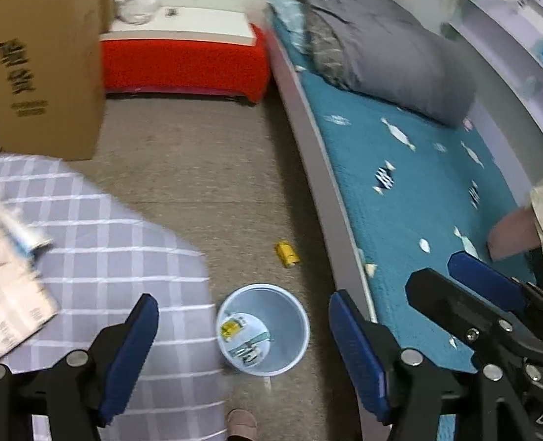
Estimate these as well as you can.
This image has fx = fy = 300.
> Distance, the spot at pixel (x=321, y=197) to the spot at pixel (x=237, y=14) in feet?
It comes to 3.5 feet.
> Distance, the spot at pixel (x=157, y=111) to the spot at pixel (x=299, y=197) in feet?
It comes to 2.6 feet.
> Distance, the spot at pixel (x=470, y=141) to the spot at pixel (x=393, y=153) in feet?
It comes to 2.4 feet.
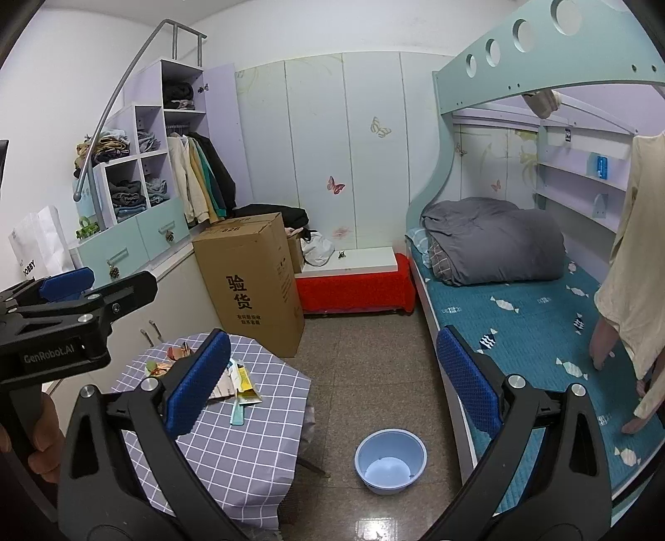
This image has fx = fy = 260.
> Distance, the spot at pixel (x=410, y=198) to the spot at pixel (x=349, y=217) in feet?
It comes to 1.5 feet.
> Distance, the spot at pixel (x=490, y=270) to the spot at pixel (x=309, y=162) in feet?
It comes to 4.4 feet.
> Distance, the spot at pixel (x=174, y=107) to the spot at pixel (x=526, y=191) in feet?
It comes to 8.7 feet.
